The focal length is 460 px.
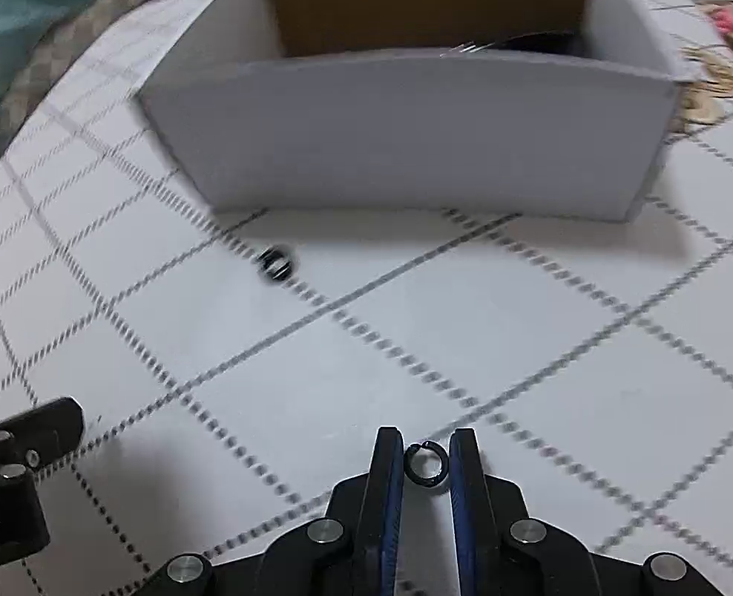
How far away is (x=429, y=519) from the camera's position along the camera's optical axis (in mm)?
122

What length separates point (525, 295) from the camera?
0.494 feet

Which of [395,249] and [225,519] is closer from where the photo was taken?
[225,519]

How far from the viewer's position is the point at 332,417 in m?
0.142

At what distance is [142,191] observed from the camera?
0.700 feet

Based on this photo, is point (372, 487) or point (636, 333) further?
point (636, 333)

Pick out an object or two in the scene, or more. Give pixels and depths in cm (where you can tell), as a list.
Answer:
- white cardboard box [413,132]: 14.0 cm
- small black ring [425,463]

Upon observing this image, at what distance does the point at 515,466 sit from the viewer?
4.91 inches

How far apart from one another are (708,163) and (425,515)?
0.654 ft

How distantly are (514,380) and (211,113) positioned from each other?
5.26 inches

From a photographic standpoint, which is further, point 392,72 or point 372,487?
point 392,72

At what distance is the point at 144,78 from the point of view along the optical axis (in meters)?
0.137

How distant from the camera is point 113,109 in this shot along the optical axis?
268mm

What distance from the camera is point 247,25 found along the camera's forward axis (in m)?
0.195

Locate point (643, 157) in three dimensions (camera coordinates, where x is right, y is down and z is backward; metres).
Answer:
(0.090, -0.048, -0.126)

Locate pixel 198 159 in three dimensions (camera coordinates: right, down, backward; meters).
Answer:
(-0.066, -0.053, -0.164)

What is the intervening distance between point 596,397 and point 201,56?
20.0 cm

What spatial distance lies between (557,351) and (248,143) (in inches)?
5.05
